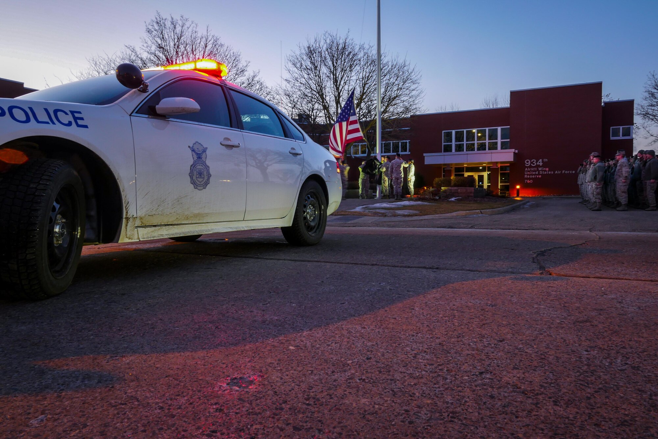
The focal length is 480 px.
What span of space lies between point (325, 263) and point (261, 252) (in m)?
0.97

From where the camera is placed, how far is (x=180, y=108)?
339 centimetres

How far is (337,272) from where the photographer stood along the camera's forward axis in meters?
3.70

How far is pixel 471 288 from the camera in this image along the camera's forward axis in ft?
10.4

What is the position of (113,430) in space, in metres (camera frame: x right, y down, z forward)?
(-0.61, 0.60, 1.36)

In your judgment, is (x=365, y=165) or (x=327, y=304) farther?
(x=365, y=165)

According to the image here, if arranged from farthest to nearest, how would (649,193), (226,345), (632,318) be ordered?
(649,193)
(632,318)
(226,345)

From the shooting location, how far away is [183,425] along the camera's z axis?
1.39m

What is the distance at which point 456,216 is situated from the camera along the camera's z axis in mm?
11945

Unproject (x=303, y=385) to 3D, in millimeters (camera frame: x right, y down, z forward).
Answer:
(-89, 578, 1664)

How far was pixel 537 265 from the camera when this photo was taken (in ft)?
13.4

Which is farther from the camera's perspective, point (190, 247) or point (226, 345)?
point (190, 247)

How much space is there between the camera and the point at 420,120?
40188 mm

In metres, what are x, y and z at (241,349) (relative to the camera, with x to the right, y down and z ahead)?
(-0.37, 0.55, 2.02)

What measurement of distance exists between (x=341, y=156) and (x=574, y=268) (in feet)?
47.6

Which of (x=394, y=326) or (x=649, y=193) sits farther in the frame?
(x=649, y=193)

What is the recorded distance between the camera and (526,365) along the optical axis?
1819mm

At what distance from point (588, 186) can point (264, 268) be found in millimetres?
15241

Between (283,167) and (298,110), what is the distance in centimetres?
2697

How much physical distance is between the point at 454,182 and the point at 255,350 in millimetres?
20579

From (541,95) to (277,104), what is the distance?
20359 mm

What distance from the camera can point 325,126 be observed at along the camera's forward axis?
32219mm

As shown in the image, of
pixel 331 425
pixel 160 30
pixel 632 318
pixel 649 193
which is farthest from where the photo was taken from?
pixel 160 30
